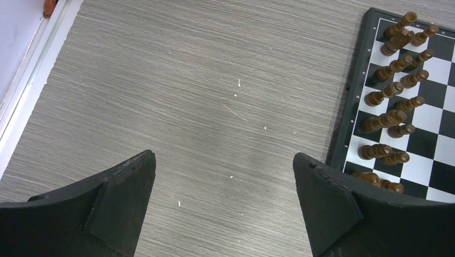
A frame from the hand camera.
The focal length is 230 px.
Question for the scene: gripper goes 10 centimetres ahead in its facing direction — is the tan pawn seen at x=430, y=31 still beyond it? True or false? true
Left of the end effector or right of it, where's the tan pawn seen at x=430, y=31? Right, judging by the image.
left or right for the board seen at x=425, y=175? My answer: right.
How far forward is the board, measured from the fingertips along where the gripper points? 4.5 centimetres from the fingertips.
